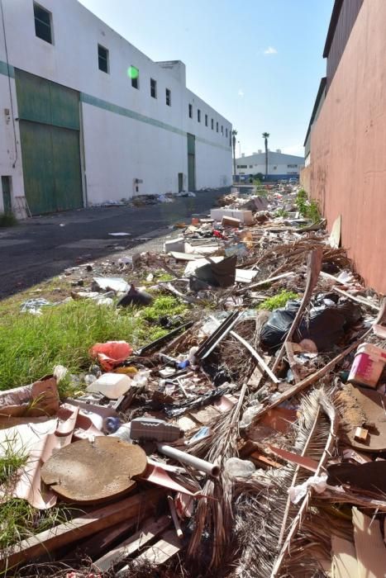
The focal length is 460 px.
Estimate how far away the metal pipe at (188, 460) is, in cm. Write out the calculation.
Edge pixels: (157, 445), (218, 473)
Actual span ≈ 33.2 cm
Span in pixels = √((218 - 157)² + (473 - 445)²) = 67 px
Depth = focal length · actual span / span in pixels = 460 · 33.2 / 67 = 227.9 cm
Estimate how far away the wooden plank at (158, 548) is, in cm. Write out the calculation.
Edge pixels: (135, 564), (174, 532)
Actual span ≈ 21.5 cm
Span in pixels = √((174 - 135)² + (564 - 532)²) = 50 px
Depth = focal length · actual span / span in pixels = 460 · 21.5 / 50 = 197.8 cm
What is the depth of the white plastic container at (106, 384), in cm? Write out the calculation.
Edge pixels: (87, 386), (130, 386)
Actual span ≈ 31.8 cm
Span in pixels = 130 - 87 = 43 px
Depth = focal length · actual span / span in pixels = 460 · 31.8 / 43 = 340.2 cm
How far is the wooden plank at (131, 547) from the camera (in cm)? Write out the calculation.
Edge pixels: (96, 571), (169, 518)
Actual span ≈ 39.0 cm
Span in pixels = √((169 - 96)² + (571 - 518)²) = 90 px
Depth = focal length · actual span / span in pixels = 460 · 39.0 / 90 = 199.3 cm
